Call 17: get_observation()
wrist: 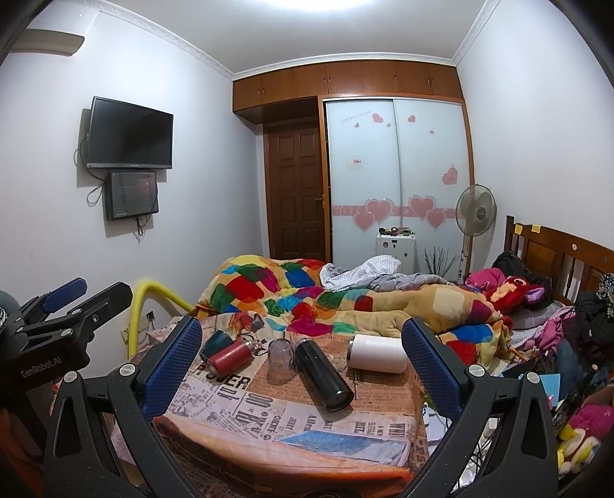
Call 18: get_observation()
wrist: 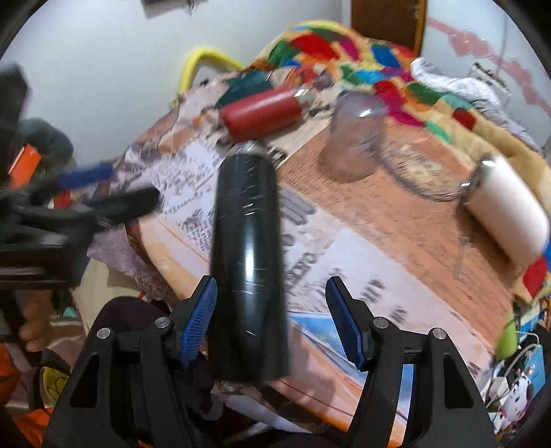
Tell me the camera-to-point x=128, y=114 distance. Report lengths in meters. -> 0.88 metres
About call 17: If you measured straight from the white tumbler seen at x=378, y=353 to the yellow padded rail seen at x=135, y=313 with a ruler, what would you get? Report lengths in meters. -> 1.43 metres
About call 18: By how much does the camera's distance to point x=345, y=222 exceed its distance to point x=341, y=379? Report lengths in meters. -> 0.07 metres
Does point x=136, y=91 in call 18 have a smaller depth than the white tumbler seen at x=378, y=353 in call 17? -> no
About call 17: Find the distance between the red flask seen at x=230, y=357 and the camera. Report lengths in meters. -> 0.53 metres
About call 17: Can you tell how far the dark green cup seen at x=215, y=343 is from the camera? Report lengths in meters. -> 0.57 metres
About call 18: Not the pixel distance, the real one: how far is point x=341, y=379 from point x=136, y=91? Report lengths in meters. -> 1.37 metres
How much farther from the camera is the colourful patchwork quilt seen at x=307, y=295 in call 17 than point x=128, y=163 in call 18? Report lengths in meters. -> 0.69 metres
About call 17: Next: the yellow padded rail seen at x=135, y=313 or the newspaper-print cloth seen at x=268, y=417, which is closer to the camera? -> the newspaper-print cloth
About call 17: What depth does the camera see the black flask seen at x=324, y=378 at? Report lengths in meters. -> 0.43 metres
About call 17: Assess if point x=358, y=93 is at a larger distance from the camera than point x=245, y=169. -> no
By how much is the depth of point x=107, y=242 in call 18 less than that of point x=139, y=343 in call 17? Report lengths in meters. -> 0.90 metres
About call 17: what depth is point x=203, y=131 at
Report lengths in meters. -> 1.91 metres
